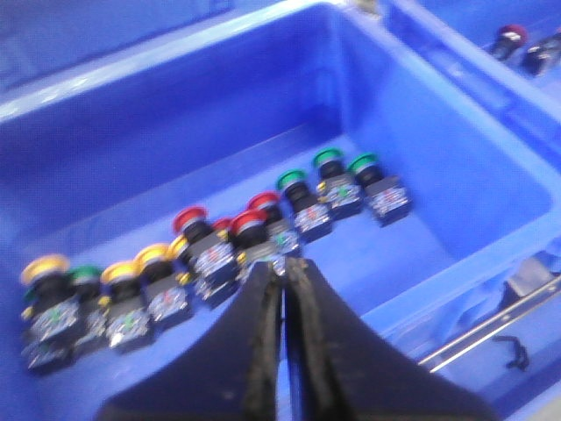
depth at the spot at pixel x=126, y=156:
468 mm
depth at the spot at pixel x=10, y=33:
629 mm
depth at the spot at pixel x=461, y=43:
385 mm
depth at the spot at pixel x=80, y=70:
689 mm
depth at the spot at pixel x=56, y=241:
488 mm
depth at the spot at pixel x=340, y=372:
68 mm
